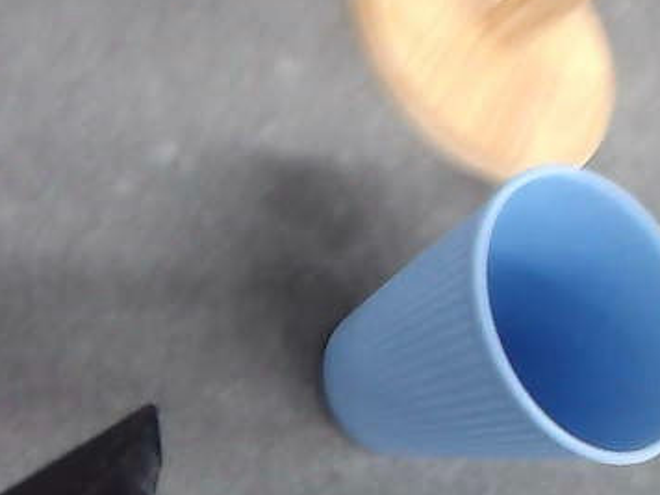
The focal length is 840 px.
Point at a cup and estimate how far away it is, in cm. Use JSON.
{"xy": [538, 336], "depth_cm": 29.8}
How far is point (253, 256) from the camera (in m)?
0.300
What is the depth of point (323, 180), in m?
0.329
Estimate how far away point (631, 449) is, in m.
0.226
